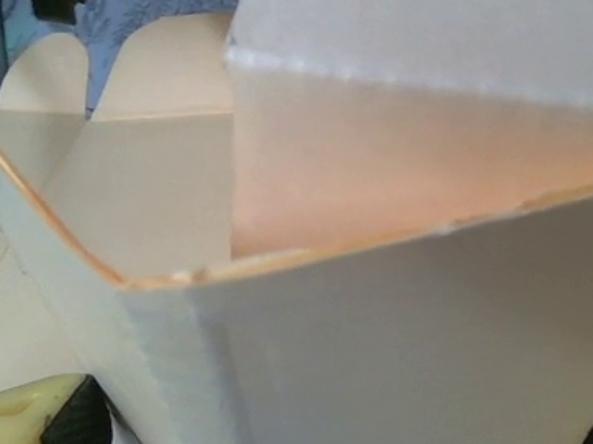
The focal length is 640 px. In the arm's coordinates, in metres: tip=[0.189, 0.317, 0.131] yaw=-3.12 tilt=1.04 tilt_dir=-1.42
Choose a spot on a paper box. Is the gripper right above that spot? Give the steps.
Paper box: at (411, 120)
Going straight down, the gripper lands at: (332, 400)
Gap right in the image ≈ 0.018 m
Gap up in the image ≈ 0.009 m
Image right, in the arm's axes = (cos(yaw), sin(yaw)) = (cos(-3.12), sin(-3.12)) = (-1.000, -0.022)
Image up, in the arm's axes = (-sin(yaw), cos(yaw)) = (0.022, -1.000)
Move = gap right × image right + gap up × image up = 0.018 × (-1.000, -0.022) + 0.009 × (0.022, -1.000) = (-0.018, -0.009) m
Goal = tip + move = (0.189, 0.317) + (-0.018, -0.009) = (0.171, 0.308) m
Distance to move = √((-0.018)² + (-0.009)²) = 0.02012 m
Lined up (within 0.02 m)? 0.02012 ≥ 0.02, so no
